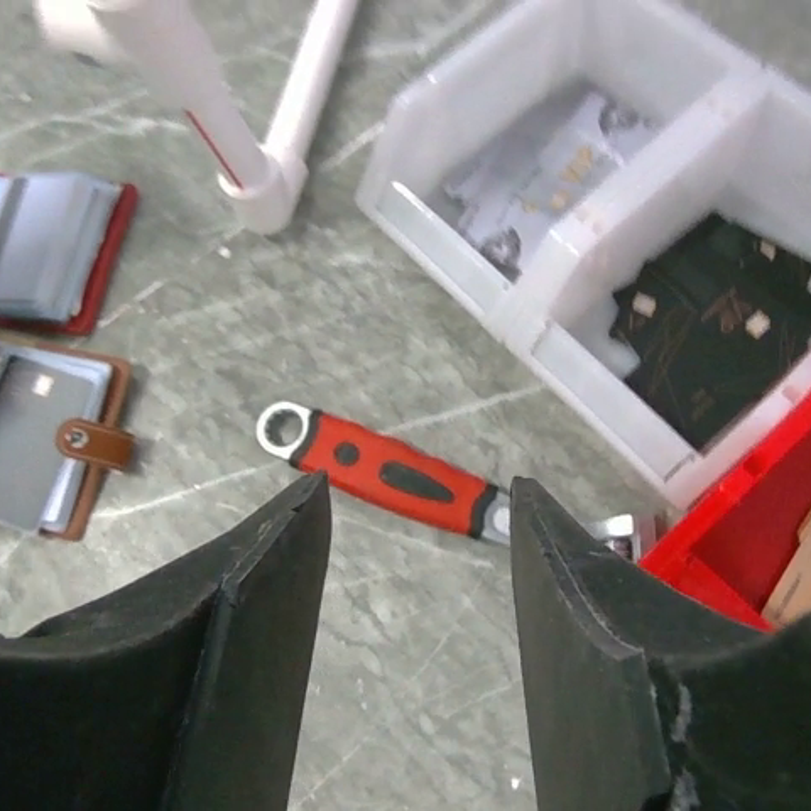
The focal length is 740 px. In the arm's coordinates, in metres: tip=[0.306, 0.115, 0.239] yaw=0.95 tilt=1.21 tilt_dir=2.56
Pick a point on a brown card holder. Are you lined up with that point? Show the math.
Brown card holder: at (95, 443)
Spot straight below the gripper: (483, 593)
Error right in the picture ≈ -0.205 m
Error up in the picture ≈ 0.077 m
Picture right, in the arm's axes = (cos(yaw), sin(yaw)) = (cos(0.95), sin(0.95)) = (0.582, 0.813)
Picture up, in the arm's axes = (-sin(yaw), cos(yaw)) = (-0.813, 0.582)
Move = error right × picture right + error up × picture up = -0.205 × (0.582, 0.813) + 0.077 × (-0.813, 0.582) = (-0.182, -0.122) m
Target = tip + move = (0.306, 0.115) + (-0.182, -0.122) = (0.124, -0.007) m
Distance to move = √((-0.182)² + (-0.122)²) = 0.219 m
Lined up (within 0.02 m)? 0.219 ≥ 0.02, so no
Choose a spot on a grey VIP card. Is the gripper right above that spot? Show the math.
Grey VIP card: at (5, 485)
Spot straight below the gripper: (483, 593)
Error right in the picture ≈ -0.263 m
Error up in the picture ≈ 0.058 m
Picture right, in the arm's axes = (cos(yaw), sin(yaw)) = (cos(0.95), sin(0.95)) = (0.582, 0.813)
Picture up, in the arm's axes = (-sin(yaw), cos(yaw)) = (-0.813, 0.582)
Move = error right × picture right + error up × picture up = -0.263 × (0.582, 0.813) + 0.058 × (-0.813, 0.582) = (-0.200, -0.180) m
Target = tip + move = (0.306, 0.115) + (-0.200, -0.180) = (0.106, -0.065) m
Distance to move = √((-0.200)² + (-0.180)²) = 0.269 m
Lined up (within 0.02 m)? 0.269 ≥ 0.02, so no
